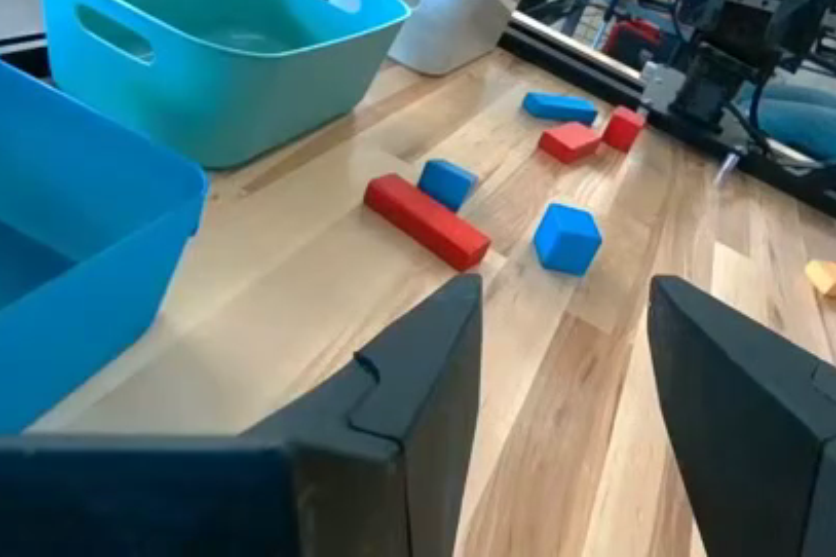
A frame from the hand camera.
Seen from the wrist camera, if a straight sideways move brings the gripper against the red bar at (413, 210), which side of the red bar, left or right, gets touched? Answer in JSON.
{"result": "right"}
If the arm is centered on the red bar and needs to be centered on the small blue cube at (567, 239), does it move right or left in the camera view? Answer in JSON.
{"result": "right"}
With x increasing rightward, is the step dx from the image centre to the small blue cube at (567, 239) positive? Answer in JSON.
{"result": "yes"}
